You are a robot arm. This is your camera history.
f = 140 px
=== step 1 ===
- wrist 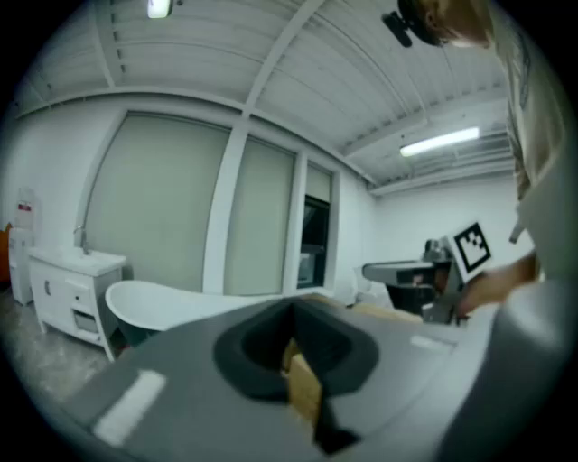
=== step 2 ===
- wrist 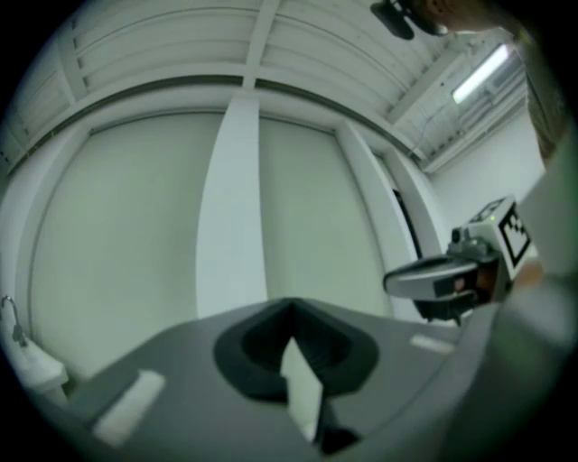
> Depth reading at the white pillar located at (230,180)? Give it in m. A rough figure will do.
0.5 metres
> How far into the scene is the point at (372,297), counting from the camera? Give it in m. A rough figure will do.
0.7 metres
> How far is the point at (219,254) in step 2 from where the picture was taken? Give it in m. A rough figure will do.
0.4 metres
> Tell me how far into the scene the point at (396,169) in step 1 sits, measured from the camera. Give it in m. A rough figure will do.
2.3 metres
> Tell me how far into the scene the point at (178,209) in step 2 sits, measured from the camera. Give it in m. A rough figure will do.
0.5 metres
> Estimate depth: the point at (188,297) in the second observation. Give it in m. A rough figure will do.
0.4 metres
